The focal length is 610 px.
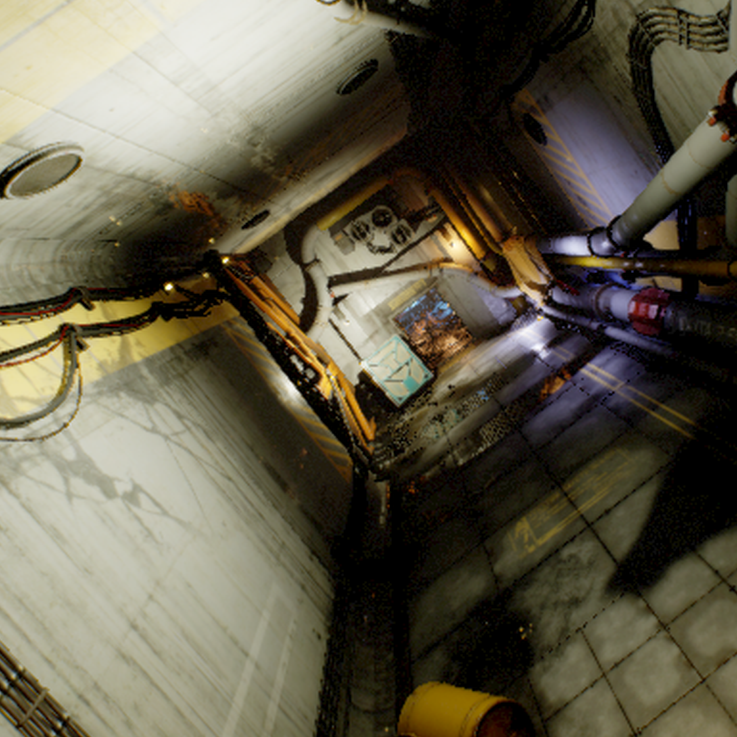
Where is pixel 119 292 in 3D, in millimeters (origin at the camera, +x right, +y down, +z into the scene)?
(-3657, -1216, 9791)

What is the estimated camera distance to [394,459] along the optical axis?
1637 centimetres

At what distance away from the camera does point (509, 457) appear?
11785 millimetres

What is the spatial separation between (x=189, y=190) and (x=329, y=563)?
20.7 feet

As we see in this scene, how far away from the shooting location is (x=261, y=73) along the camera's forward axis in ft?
23.8

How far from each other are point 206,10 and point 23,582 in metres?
4.80

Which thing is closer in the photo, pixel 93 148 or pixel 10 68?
pixel 10 68

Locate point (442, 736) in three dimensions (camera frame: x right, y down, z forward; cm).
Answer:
(73, 331, 603)

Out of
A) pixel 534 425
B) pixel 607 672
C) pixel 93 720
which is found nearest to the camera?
pixel 93 720

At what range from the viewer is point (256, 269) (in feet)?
64.9

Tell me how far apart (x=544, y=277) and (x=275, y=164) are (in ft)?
28.9

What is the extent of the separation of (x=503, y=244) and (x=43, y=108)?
54.0ft

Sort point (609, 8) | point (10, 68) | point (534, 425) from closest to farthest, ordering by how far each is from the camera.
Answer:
1. point (10, 68)
2. point (609, 8)
3. point (534, 425)

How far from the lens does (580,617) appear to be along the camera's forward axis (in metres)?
7.04

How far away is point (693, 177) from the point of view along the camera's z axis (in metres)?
6.30

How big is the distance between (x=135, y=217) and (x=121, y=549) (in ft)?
16.9

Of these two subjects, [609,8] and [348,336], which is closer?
[609,8]

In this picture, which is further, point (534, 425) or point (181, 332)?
point (534, 425)

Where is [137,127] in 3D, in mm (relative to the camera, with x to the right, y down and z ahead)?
(-2390, -2571, 6601)

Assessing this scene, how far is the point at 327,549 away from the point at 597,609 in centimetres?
487

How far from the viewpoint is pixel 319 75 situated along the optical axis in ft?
28.3

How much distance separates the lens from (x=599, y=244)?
10.8 meters

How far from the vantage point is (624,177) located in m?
10.8
